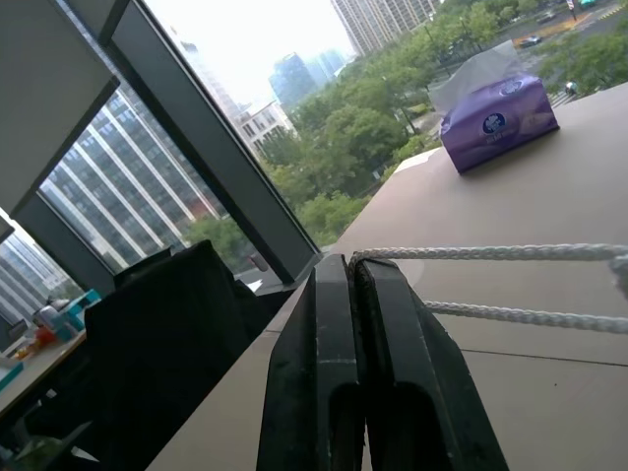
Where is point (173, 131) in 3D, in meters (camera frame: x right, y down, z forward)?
(-0.431, -0.319, 1.191)

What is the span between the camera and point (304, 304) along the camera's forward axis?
0.250ft

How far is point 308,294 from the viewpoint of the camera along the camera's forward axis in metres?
0.08

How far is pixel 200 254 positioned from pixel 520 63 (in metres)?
0.66

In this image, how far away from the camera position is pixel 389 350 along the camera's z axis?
0.205 feet

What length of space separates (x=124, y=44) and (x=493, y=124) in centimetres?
112.7

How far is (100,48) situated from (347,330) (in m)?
1.60

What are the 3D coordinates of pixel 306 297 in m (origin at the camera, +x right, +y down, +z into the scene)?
(-0.002, 0.012, 0.078)

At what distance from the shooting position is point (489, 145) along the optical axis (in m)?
0.54

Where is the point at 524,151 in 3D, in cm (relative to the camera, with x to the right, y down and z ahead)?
(28.2, -11.3, 52.1)

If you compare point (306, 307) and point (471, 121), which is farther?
point (471, 121)

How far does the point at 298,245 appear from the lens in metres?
1.19

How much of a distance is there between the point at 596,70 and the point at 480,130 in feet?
2.04

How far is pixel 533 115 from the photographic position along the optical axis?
1.658 ft

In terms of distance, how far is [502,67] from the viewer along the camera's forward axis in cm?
53.7

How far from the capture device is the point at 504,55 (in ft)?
1.78

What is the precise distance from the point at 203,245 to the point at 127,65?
2.547 ft

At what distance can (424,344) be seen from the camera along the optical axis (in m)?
0.07

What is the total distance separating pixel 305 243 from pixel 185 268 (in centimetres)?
45.1
